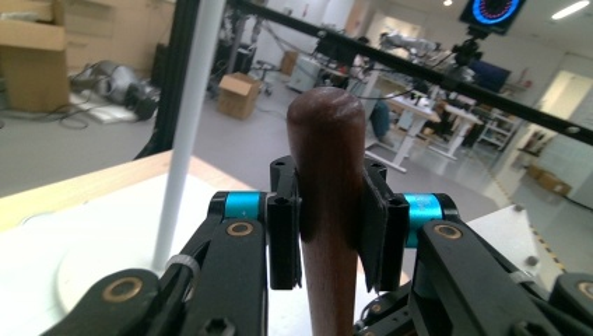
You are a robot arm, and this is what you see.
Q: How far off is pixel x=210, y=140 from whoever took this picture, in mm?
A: 2353 millimetres
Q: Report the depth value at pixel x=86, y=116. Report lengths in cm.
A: 201.1 centimetres
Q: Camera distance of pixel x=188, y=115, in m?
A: 0.298 metres
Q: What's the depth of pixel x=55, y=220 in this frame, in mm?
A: 403 millimetres
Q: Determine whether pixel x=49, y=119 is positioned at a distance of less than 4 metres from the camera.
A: yep
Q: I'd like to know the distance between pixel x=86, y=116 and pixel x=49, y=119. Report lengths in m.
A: 0.212 metres
